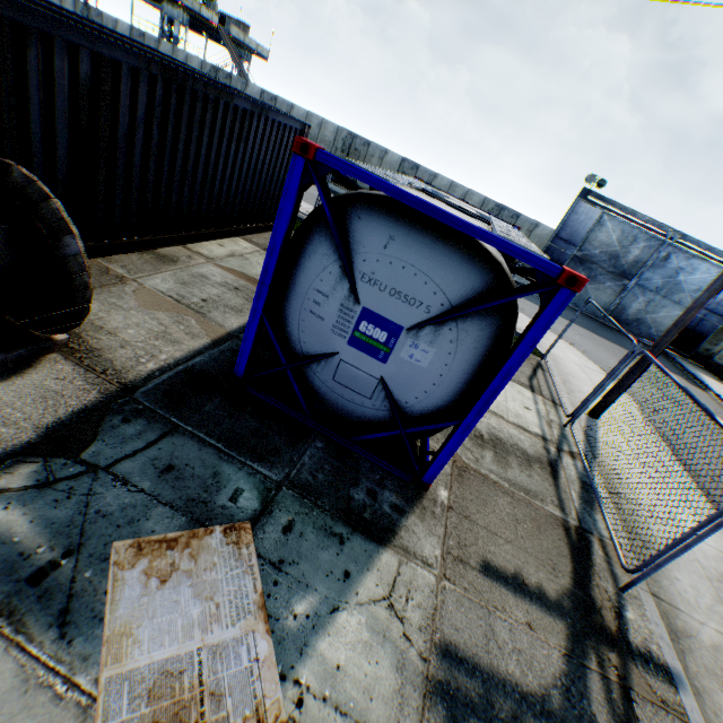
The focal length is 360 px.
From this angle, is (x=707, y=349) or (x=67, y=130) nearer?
(x=67, y=130)

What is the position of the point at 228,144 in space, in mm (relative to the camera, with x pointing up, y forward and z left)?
(4570, 7598, 2790)

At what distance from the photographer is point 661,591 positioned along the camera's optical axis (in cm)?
484

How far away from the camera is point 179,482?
11.3 feet

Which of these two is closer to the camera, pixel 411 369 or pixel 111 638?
pixel 111 638

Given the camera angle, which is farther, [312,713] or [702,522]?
[702,522]

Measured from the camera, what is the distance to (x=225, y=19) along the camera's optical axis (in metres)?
37.6

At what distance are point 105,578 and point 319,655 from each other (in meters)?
1.68

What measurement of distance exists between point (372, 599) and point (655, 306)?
91.3 feet

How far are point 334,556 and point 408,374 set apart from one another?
198cm

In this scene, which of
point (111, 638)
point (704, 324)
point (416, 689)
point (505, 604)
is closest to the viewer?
point (111, 638)

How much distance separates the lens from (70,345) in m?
4.29

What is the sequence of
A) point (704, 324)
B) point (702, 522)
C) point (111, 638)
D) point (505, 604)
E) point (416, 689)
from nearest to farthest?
point (111, 638)
point (416, 689)
point (505, 604)
point (702, 522)
point (704, 324)

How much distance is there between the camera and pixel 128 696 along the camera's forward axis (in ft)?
7.26

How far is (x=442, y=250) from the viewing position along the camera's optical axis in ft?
11.7

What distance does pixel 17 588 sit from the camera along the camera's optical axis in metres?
2.41

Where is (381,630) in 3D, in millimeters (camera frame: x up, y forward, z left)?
(-2294, 3078, -168)

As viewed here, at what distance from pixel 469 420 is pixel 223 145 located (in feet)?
24.1

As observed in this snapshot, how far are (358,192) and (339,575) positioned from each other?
3.73 metres

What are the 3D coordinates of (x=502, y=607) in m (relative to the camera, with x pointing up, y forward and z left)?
(-2.52, 3.71, -1.44)

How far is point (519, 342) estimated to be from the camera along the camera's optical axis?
3.60 metres

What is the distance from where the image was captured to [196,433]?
156 inches

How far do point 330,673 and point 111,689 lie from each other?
4.67 feet
